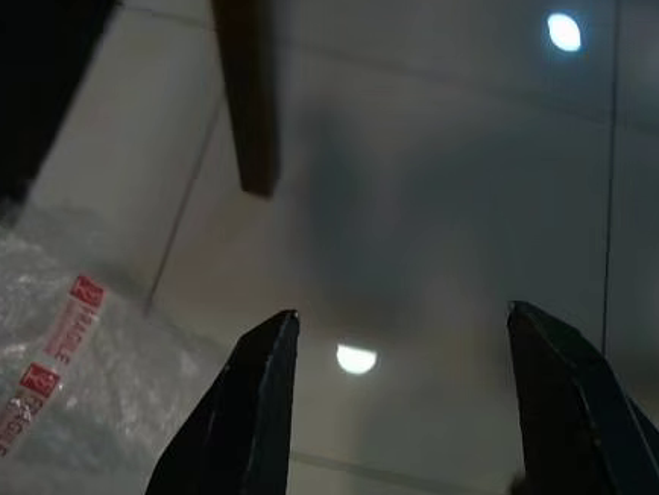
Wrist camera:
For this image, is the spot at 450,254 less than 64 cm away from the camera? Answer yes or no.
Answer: No
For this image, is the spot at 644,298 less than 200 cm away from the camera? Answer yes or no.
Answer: Yes
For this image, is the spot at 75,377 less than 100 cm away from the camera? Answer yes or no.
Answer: Yes
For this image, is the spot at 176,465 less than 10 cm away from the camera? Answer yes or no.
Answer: Yes
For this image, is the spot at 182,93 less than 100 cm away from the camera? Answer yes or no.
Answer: Yes
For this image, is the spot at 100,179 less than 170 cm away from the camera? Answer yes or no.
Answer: Yes
